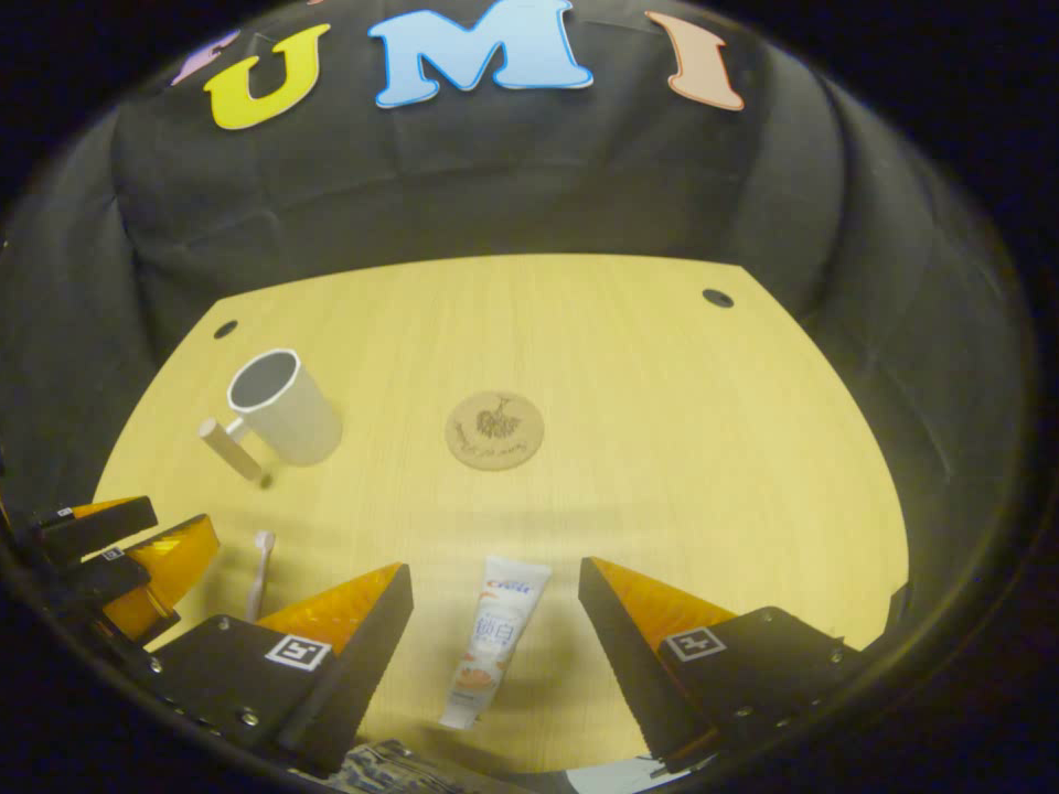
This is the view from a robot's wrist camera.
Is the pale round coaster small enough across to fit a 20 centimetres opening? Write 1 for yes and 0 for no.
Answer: 1
